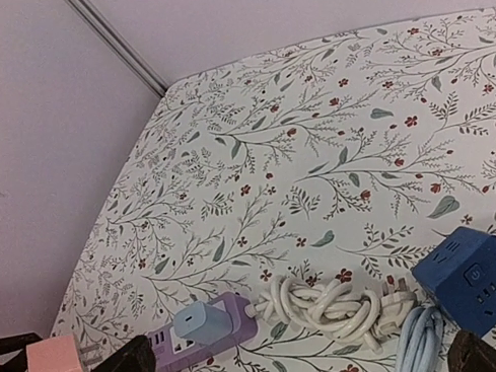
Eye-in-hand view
Q: To list the dark blue cube socket ahead of the purple power strip when naming things across the image from one edge to the other, which edge, left or right, do you begin at?
A) left
B) right
A: B
Q: Which side edge of the image does the purple power strip fail to be nearer to than the dark blue cube socket, right or left?
A) right
B) left
A: A
Q: To get the dark blue cube socket sharp after focusing on the purple power strip, would the focus have to move closer in?
A) yes
B) no
A: A
Q: Which of the purple power strip or the dark blue cube socket would a ball rolled straight from the camera at constant speed hit first, if aimed at each in turn?
A) the dark blue cube socket
B) the purple power strip
A: A
